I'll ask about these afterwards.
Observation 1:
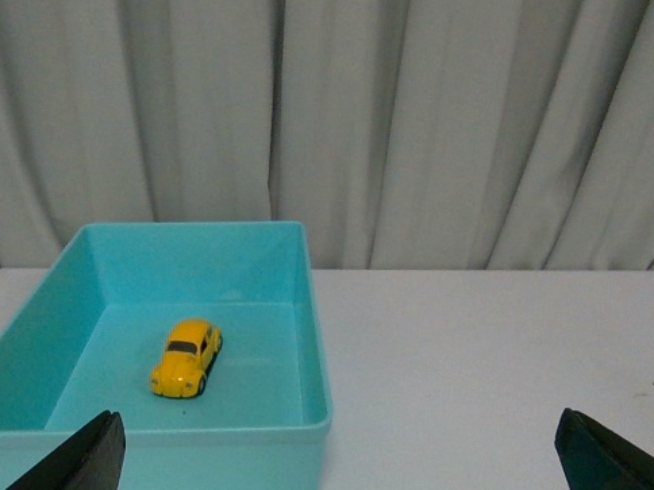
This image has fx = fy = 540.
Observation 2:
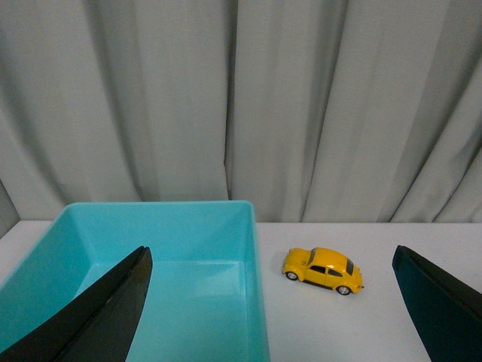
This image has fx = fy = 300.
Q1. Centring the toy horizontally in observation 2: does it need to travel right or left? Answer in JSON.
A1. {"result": "left"}

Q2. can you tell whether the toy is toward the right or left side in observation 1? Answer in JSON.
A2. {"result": "left"}

